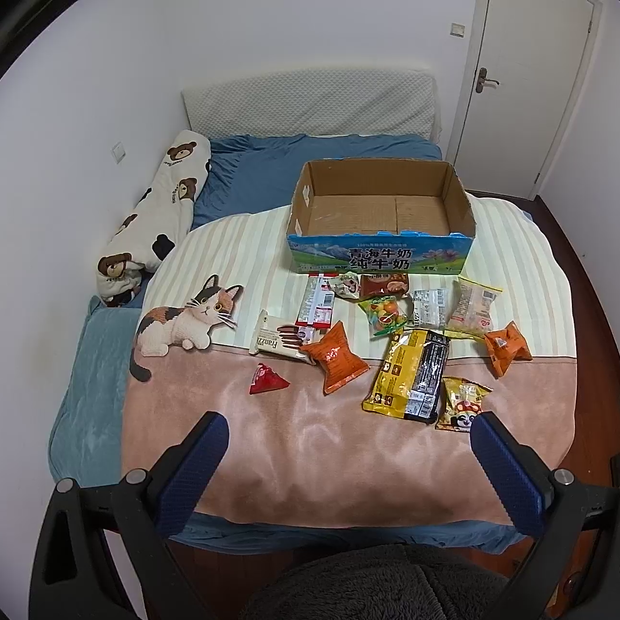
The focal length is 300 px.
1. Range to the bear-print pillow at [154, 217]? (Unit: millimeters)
979 millimeters
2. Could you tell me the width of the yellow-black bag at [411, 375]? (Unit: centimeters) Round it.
10 centimeters
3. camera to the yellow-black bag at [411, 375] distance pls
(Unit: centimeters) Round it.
45 centimeters
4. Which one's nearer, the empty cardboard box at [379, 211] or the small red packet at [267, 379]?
The small red packet
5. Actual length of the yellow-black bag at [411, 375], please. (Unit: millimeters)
150 millimeters
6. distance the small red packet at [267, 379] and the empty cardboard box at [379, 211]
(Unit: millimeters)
434 millimeters
